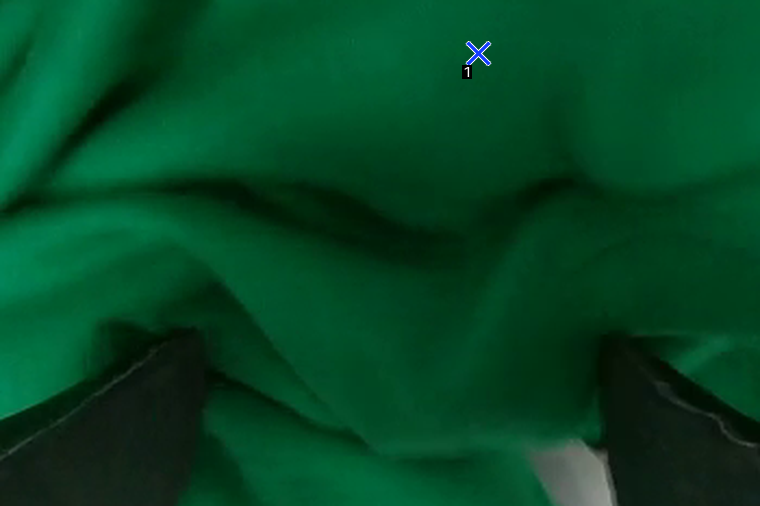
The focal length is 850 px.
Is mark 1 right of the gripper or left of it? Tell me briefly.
Pretty sure it's right.

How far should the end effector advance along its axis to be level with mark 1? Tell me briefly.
Estimated 0.9 inches.

